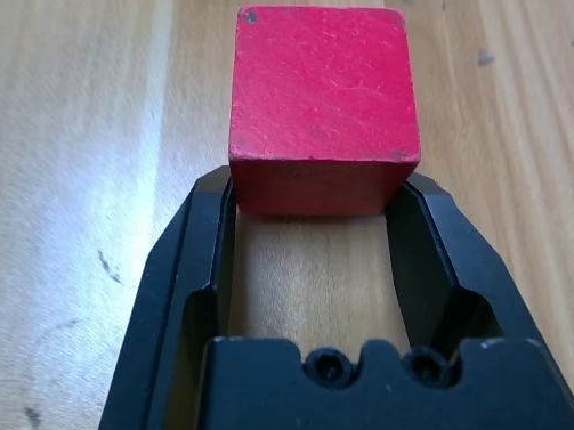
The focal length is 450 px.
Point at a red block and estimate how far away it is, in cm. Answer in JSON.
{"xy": [324, 131], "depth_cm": 9.7}
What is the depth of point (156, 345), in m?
0.071
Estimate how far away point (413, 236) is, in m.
0.107
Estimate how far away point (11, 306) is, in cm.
12.6
